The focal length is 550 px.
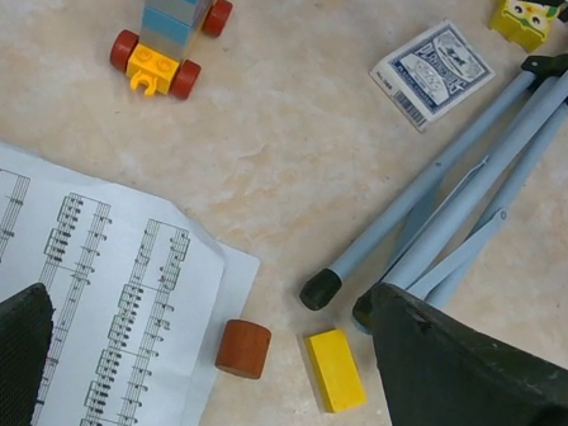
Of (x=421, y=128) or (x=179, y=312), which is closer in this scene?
(x=179, y=312)

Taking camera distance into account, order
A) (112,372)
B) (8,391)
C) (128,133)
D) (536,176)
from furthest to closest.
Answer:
(536,176) > (128,133) > (112,372) > (8,391)

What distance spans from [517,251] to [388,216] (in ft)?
0.405

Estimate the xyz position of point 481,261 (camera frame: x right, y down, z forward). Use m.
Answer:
(0.149, 0.038, 0.441)

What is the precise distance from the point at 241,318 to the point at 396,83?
0.228 m

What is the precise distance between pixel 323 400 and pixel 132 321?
0.135 m

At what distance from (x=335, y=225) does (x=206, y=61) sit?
0.518 feet

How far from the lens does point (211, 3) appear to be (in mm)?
397

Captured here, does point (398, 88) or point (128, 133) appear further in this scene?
point (398, 88)

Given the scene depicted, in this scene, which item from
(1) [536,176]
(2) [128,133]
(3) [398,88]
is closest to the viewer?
(2) [128,133]

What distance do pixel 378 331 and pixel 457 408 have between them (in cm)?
4.6

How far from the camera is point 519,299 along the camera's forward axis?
1.447ft

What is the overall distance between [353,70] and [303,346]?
9.08 inches

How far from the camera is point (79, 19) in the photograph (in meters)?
0.392

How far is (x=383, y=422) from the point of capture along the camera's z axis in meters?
0.370

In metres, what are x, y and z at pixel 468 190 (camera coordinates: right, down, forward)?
(0.122, -0.015, 0.388)

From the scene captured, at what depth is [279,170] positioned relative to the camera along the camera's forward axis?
40.7 cm

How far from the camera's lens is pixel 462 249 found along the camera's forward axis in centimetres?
39.3

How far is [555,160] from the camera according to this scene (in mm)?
505

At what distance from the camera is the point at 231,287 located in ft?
1.189

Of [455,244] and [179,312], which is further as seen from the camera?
[455,244]

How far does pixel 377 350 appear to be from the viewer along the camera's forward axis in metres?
0.148

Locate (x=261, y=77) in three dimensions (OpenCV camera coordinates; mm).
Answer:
(-18, -105, 430)
